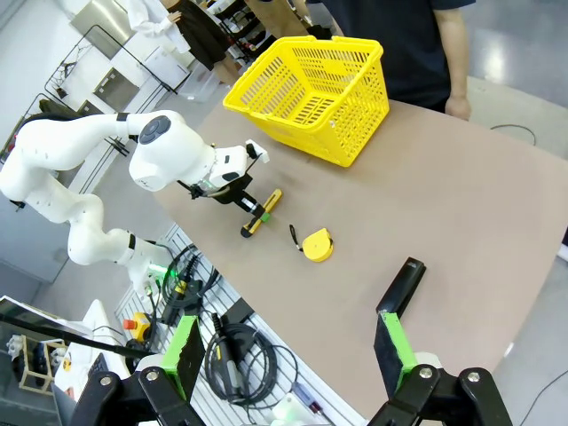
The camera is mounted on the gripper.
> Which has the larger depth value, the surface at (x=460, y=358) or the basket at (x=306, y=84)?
The basket at (x=306, y=84)
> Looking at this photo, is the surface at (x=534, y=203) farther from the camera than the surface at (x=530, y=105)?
Nope
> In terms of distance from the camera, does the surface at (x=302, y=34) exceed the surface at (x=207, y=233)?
Yep
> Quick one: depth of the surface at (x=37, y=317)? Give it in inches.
31.1 in
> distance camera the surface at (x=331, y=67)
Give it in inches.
29.0 in
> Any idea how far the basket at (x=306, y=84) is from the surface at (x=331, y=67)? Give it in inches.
5.7 in
